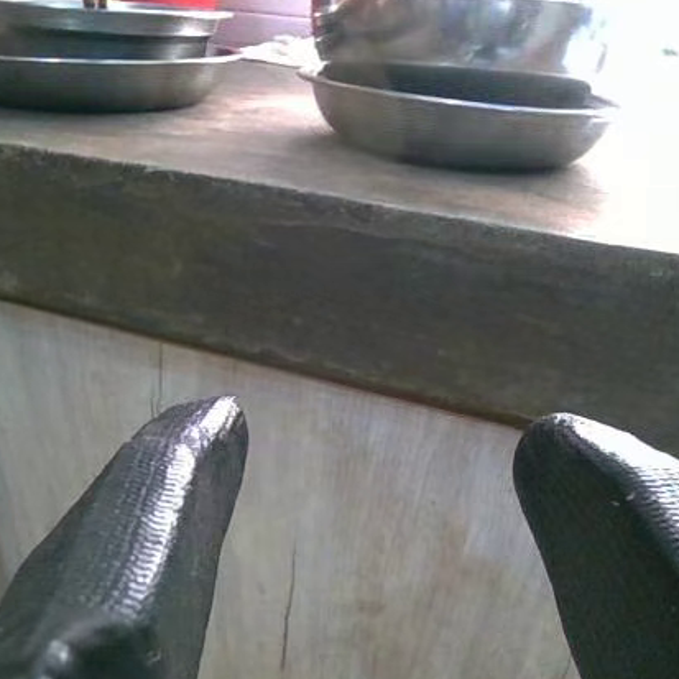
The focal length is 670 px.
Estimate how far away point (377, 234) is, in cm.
25.5
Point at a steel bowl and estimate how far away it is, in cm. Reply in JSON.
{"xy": [533, 33], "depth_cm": 27.9}
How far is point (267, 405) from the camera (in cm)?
34.3
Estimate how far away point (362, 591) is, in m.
0.389
